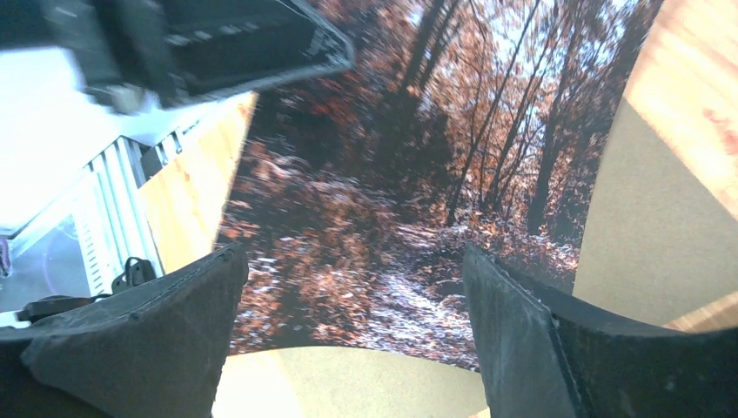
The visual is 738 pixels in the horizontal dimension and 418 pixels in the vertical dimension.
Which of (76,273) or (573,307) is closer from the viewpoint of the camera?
(573,307)

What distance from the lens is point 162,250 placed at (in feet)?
1.655

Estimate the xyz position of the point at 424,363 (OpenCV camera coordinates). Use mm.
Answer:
(55, 146, 347)

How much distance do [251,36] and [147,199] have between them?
474mm

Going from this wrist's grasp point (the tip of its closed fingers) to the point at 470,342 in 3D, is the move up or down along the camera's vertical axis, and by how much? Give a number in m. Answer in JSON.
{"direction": "down", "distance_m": 0.098}

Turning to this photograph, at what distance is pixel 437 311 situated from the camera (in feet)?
1.006

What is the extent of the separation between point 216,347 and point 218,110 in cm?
46.6

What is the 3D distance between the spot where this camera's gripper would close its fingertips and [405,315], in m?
0.173

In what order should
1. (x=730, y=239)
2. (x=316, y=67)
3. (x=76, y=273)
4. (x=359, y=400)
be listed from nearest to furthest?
(x=316, y=67)
(x=730, y=239)
(x=359, y=400)
(x=76, y=273)

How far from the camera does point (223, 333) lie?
4.87 inches

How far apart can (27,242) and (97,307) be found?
2.392ft

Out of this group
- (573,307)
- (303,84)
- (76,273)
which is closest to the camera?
(573,307)

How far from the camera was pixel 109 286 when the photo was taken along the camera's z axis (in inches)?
20.60

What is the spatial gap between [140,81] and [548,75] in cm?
26.5

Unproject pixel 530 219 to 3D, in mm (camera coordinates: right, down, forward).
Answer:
(138, 11, 312)

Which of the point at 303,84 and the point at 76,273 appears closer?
the point at 303,84

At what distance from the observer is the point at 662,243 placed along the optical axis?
299 millimetres

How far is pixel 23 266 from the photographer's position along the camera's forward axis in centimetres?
59.8

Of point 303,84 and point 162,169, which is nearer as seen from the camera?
point 303,84

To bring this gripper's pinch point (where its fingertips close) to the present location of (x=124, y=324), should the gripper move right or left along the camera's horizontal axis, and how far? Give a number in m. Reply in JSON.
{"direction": "left", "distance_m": 0.042}

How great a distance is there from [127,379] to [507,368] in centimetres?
8.9

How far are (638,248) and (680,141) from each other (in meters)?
0.099

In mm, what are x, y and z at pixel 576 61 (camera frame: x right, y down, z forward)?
(163, -112, 285)

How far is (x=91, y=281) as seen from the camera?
0.537m

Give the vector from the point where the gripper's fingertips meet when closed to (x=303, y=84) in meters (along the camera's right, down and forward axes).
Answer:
(-0.025, -0.079, 0.037)

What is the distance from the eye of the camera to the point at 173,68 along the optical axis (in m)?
0.132

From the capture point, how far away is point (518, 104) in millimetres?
273
